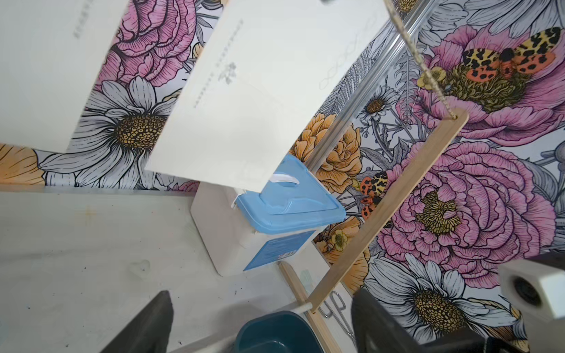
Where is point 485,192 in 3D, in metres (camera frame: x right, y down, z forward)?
(0.476, 0.036, 0.585)

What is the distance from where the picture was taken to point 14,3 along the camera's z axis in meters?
0.064

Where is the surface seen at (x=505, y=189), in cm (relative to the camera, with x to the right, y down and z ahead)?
(50.1, 2.8, 56.3)

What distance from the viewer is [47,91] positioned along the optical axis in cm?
8.3

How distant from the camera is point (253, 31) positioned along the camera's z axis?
0.361 ft

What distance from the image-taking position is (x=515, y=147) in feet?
1.831

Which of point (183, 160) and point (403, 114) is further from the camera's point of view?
point (403, 114)

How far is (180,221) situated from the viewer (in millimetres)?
511

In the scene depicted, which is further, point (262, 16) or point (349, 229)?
point (349, 229)

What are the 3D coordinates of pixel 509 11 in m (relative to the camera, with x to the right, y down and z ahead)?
(0.531, -0.363, 0.581)

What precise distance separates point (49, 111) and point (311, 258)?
0.684 metres

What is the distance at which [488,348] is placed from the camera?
22.9 centimetres

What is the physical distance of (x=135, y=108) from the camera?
1.383 feet

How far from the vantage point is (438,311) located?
622mm

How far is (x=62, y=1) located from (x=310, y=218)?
437 millimetres

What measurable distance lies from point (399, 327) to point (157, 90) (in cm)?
48.8

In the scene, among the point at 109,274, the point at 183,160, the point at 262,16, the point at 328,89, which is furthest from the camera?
the point at 109,274

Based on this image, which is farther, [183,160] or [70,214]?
[70,214]

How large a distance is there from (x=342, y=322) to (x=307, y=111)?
56.9 cm

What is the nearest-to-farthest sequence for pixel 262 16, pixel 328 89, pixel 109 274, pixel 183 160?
1. pixel 262 16
2. pixel 183 160
3. pixel 328 89
4. pixel 109 274

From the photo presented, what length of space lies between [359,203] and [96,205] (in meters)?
0.703

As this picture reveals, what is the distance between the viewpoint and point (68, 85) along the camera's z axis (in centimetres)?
8.5

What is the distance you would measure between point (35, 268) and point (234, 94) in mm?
396
